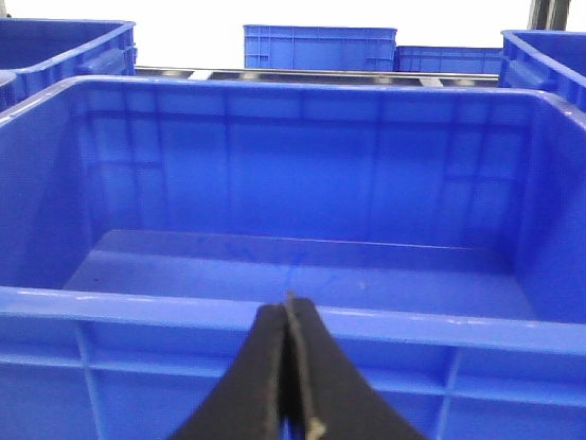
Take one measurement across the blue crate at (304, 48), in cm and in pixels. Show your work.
Actual span ≈ 42.2 cm
Edge pixels: (244, 46), (394, 49)
Span in the image = √((394 - 244)² + (49 - 46)²) = 150 px
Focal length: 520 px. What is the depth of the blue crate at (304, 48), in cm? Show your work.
Distance = focal length × actual span / span in the image = 520 × 42.2 / 150 = 146.3 cm
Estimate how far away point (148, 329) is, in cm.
19.7
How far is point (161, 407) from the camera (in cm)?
21.4
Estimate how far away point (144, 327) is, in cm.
19.6
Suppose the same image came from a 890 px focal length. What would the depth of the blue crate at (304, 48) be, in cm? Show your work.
Distance = focal length × actual span / span in the image = 890 × 42.2 / 150 = 250.4 cm
